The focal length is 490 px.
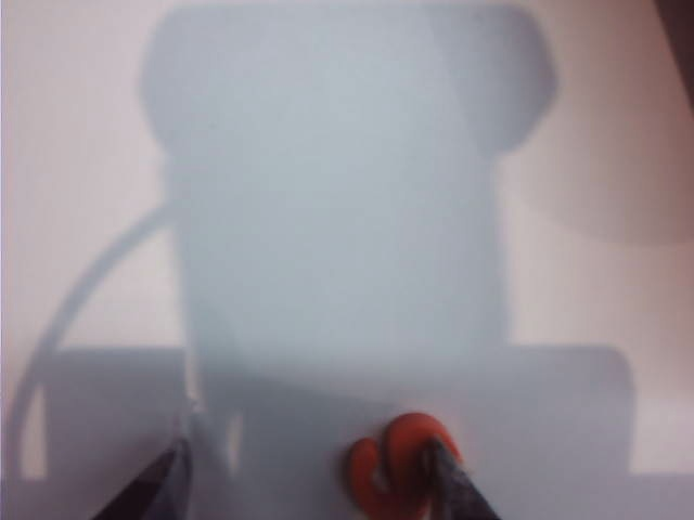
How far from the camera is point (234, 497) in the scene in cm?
10.9

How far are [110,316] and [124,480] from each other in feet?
0.120

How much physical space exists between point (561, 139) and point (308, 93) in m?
0.054

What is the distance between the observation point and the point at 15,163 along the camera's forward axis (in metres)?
0.103

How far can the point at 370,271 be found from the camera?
0.347ft

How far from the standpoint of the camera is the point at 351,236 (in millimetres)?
105

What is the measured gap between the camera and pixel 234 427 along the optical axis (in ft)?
0.355

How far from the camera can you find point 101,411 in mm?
107

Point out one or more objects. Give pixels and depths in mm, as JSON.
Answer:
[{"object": "s-shaped letter", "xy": [396, 469], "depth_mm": 104}]

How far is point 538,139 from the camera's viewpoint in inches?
4.09

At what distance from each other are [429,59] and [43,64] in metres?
0.079

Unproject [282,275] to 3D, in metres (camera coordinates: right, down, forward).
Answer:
(-0.015, 0.004, 0.106)

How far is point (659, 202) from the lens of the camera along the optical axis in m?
0.105

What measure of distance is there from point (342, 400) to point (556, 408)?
4.7cm

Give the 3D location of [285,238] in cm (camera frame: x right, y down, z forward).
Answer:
(-1.4, -0.4, 10.5)
